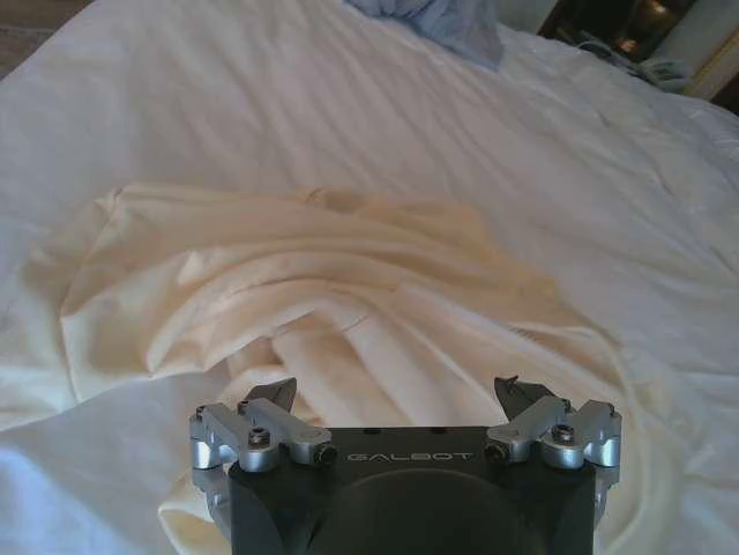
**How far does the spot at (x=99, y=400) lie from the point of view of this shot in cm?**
Approximately 23.9 centimeters.

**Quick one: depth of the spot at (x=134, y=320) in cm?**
That's 26.2 centimeters.

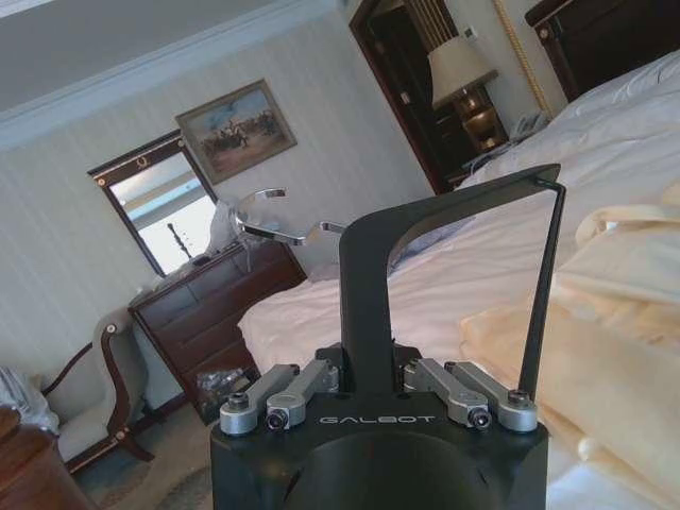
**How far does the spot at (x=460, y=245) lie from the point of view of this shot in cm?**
Approximately 98.5 centimeters.

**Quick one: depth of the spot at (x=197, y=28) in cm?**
That's 320.6 centimeters.

